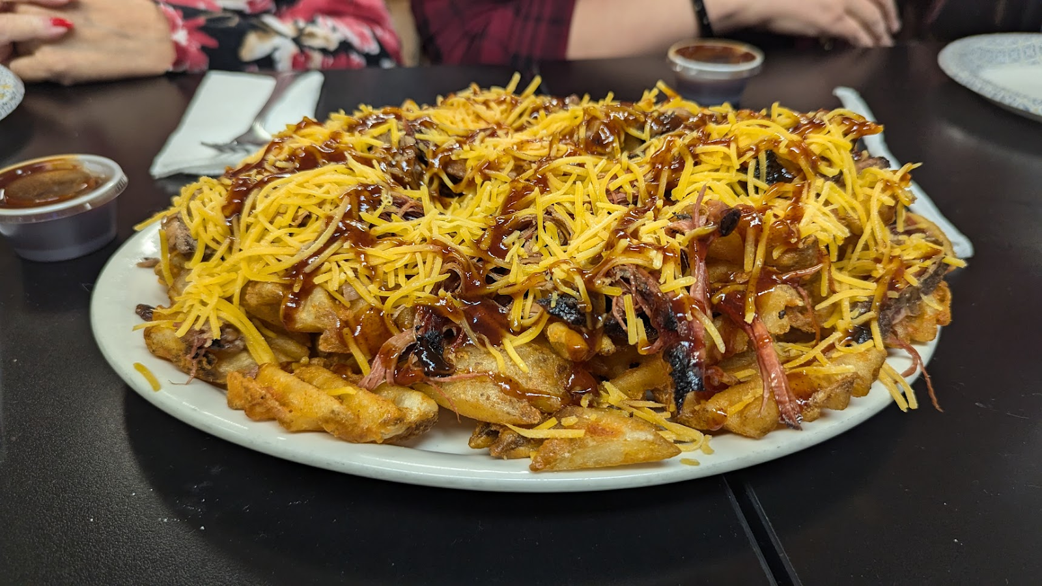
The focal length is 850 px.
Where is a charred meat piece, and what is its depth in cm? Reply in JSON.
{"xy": [668, 329], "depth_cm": 29.1}
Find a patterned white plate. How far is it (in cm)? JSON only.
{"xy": [428, 450], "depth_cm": 29.8}
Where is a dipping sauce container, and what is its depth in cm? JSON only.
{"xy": [714, 69], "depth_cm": 57.6}
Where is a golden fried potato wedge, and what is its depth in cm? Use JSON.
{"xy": [802, 386], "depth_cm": 29.4}
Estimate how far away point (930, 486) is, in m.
0.308
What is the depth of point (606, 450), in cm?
27.7
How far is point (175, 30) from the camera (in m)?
0.676
